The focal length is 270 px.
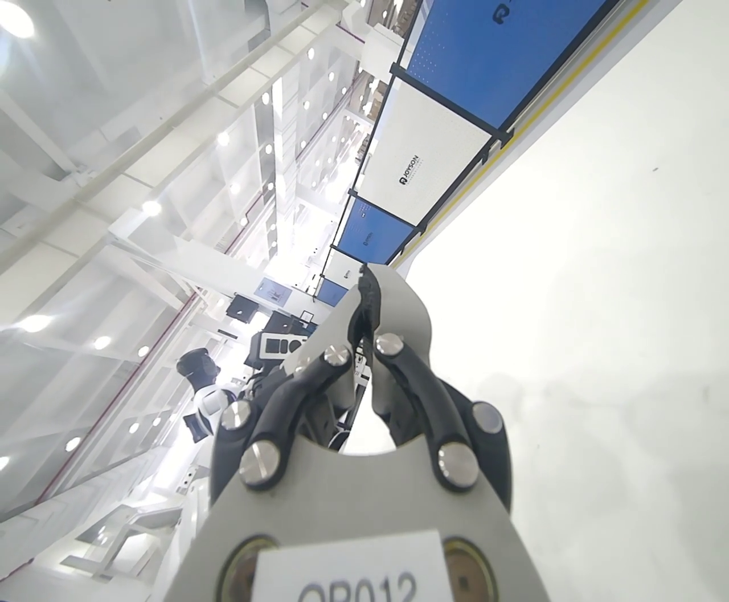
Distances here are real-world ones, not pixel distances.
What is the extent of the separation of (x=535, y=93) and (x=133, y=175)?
721.9cm

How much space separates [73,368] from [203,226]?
176.33 inches

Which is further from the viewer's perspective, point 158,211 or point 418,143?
point 158,211

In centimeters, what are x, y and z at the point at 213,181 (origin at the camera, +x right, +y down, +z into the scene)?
(-431.0, -290.6, 698.6)

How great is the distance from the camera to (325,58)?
8.16m

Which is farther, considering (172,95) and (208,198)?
(208,198)

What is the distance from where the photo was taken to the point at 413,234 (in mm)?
3312

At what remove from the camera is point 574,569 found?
141 mm

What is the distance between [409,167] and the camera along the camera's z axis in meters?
2.59

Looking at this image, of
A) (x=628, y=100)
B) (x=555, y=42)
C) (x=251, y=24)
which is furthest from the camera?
(x=251, y=24)

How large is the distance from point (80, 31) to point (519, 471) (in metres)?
7.81

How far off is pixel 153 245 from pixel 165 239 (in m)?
0.27

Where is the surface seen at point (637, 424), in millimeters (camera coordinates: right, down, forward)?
(154, 80, 148)

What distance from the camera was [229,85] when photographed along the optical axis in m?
6.27

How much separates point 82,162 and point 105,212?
1.07 m

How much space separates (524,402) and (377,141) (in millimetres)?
2701

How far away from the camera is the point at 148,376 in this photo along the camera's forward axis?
706.4 cm

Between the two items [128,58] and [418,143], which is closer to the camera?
[418,143]

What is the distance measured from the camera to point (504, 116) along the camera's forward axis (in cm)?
199.7

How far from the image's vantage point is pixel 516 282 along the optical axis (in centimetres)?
30.3

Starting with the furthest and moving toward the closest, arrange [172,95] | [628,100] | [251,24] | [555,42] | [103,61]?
[251,24], [172,95], [103,61], [555,42], [628,100]

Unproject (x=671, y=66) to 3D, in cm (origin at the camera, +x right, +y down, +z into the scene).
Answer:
(27.7, -20.2, 23.4)

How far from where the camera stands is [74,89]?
4470 mm
